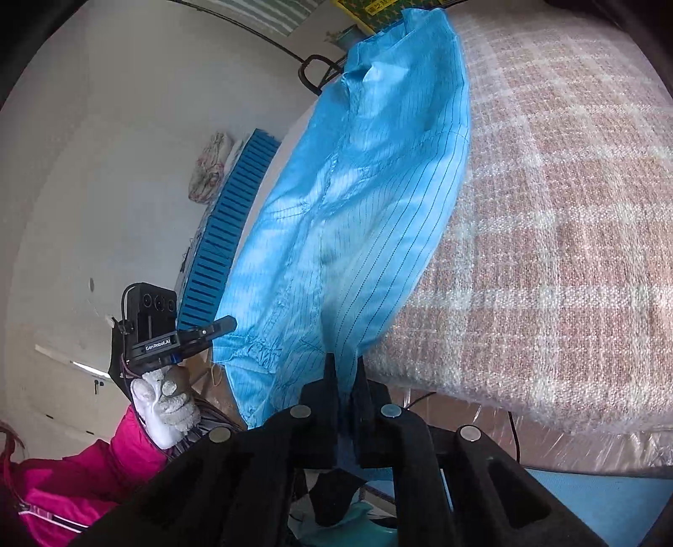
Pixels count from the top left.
(1) Estimate the camera's range to the blue slatted panel at 227,236. Tell me briefly.
Solution: It's roughly 1696 mm from the lens.
(2) Is the point at 145,229 more than 4700 mm from where the picture was taken? (yes/no)
Solution: no
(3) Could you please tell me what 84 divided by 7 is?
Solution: 84 divided by 7 is 12.
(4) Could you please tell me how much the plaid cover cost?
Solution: I'm sorry, but the price of the plaid cover can't be told from the photo.
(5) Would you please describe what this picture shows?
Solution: A black gripper is holding a piece of shiny blue striped fabric beside a plaid-covered surface, while a person's gloved hand with another device is visible on the left.
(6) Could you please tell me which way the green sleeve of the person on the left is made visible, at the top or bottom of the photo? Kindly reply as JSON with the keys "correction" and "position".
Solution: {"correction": "The sleeve is bright pink, not green.", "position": "bottom"}
(7) Estimate depth: the point at 536,254. Tell me briefly.
Solution: I'd estimate 100 mm.
